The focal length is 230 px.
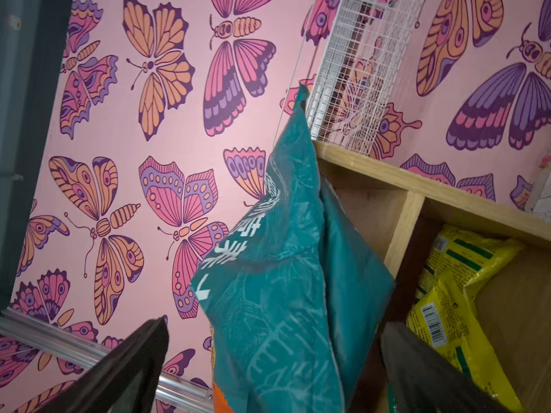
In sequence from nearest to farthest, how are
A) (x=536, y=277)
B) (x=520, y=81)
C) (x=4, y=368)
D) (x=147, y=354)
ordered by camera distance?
1. (x=147, y=354)
2. (x=536, y=277)
3. (x=520, y=81)
4. (x=4, y=368)

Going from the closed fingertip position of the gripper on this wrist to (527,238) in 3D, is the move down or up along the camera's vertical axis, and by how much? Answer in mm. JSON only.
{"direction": "up", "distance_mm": 27}

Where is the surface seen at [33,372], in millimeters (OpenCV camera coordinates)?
(-505, 325, 489)

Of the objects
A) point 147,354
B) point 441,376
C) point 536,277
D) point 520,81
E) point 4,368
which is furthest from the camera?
point 4,368

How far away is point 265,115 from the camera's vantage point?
0.454m

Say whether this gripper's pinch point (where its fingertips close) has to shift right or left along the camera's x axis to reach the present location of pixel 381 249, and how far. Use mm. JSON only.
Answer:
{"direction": "right", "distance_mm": 78}

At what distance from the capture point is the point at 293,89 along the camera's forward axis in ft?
1.456

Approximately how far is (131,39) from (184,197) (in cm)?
31.8

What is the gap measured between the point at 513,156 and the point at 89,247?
87.7 centimetres

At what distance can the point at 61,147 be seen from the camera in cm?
51.0

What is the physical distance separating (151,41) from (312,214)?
21.48 inches

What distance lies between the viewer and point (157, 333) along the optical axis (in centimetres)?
9.5

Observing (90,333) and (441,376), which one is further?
(90,333)

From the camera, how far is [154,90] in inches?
18.69

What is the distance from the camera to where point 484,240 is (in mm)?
232

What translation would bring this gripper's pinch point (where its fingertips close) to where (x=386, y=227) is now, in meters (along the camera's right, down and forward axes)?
(0.083, -0.034, 0.078)

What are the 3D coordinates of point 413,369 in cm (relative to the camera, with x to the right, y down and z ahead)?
(4.6, 5.1, 7.8)

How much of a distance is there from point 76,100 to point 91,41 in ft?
0.387

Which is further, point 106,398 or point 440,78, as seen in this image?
point 440,78

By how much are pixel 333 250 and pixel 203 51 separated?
1.633ft

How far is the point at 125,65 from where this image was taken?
1.561ft

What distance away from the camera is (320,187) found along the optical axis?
128 mm

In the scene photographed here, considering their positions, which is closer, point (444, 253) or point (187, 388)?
point (444, 253)

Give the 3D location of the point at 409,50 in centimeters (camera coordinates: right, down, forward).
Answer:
(24.5, -26.6, 41.8)

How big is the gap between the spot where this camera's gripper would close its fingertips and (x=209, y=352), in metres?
0.514

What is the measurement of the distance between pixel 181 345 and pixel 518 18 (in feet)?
2.870

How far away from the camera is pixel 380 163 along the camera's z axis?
0.150 m
